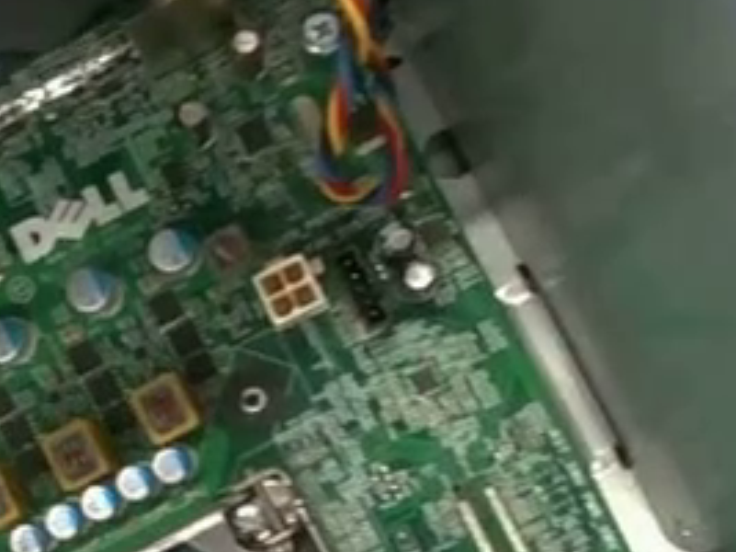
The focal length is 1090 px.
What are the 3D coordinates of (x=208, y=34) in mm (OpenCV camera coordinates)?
(-30, -44, 204)

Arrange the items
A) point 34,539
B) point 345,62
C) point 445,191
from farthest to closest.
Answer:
1. point 445,191
2. point 34,539
3. point 345,62

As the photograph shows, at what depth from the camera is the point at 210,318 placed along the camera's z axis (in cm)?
20.7

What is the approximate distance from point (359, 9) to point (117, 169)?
0.086 m

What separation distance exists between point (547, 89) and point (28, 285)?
10.8 cm

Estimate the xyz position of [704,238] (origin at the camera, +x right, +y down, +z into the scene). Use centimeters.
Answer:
(3.8, -0.4, 12.5)

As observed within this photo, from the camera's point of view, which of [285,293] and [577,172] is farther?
[285,293]

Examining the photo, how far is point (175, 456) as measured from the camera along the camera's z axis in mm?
196

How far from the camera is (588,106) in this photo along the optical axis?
0.141 m

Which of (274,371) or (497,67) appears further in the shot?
(274,371)

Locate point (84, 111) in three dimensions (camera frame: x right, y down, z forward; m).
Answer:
(-0.055, -0.031, 0.211)

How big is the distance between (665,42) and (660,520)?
125 millimetres

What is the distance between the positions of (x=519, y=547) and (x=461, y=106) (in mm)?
83

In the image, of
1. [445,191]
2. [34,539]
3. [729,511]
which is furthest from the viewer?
[445,191]

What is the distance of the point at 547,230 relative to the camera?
189mm

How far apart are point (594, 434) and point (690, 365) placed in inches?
2.50

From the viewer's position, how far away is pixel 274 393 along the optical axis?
20.6 cm

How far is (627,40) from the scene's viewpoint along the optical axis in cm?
12.0

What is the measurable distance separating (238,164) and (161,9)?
0.035 m

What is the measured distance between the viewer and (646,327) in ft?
0.534

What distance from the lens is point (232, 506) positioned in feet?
0.655

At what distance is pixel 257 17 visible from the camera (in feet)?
0.701
